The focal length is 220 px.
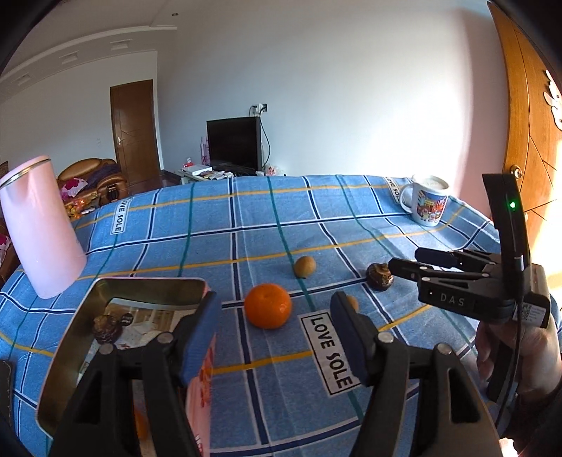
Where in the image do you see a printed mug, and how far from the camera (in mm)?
(427, 200), 359 mm

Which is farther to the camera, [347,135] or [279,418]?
[347,135]

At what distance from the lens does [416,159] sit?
911 mm

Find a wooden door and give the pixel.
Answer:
[527,141]

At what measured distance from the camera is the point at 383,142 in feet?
3.30

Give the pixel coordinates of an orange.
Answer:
(268,306)

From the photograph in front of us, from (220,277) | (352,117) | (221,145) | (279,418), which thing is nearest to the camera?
(279,418)

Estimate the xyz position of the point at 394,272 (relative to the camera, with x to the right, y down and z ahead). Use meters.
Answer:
(0.123, 0.033, 0.194)

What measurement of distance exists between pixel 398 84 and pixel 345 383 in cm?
128.4

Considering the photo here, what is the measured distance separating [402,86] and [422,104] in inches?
5.67

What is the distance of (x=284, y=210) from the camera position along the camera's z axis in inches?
15.40

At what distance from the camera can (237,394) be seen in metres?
0.14

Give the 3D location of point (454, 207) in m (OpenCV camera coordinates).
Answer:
(0.432, -0.080, 0.378)

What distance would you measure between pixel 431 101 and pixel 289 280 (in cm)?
116.0

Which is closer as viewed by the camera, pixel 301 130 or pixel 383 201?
pixel 383 201

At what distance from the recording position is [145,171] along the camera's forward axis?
350.8cm

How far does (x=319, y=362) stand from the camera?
0.549ft

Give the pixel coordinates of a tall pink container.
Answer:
(39, 229)

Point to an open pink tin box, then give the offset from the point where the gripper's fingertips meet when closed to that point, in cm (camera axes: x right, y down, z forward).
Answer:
(116, 338), offset (-16.7, 6.8, 3.2)

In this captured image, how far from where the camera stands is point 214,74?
1706 millimetres

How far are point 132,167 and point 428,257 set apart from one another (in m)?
4.46

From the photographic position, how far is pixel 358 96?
0.97 metres
